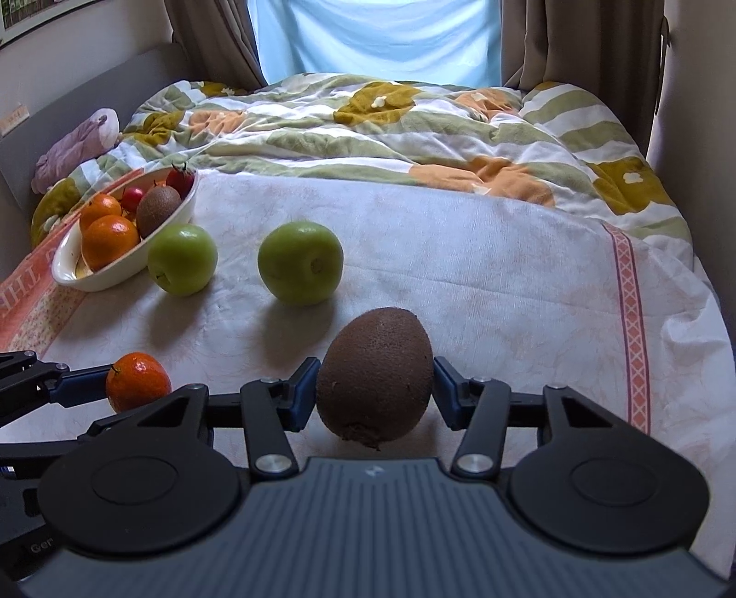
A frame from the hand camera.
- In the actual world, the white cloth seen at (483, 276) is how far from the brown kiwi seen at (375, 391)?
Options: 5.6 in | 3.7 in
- 5.6 in
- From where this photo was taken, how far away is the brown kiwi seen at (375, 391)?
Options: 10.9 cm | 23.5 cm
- 10.9 cm
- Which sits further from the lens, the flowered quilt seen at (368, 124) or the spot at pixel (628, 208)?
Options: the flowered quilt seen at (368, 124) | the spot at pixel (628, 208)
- the flowered quilt seen at (368, 124)
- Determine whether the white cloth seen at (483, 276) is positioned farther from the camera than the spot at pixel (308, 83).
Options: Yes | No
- No
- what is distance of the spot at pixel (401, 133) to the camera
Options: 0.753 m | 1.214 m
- 0.753 m
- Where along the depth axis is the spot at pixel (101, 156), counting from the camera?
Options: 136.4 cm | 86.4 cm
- 86.4 cm
